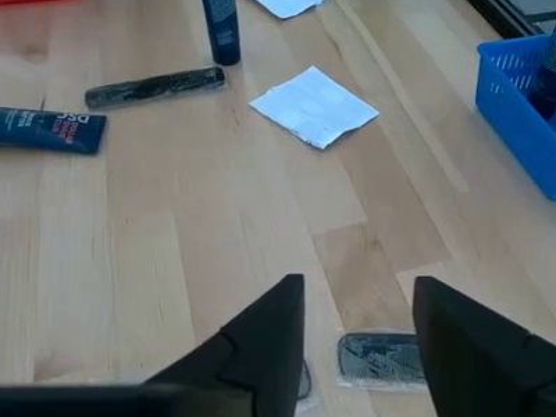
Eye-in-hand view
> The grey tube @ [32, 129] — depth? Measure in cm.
38.2 centimetres
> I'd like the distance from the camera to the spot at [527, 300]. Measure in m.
0.296 metres
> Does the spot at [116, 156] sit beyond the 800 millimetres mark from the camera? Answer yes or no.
No
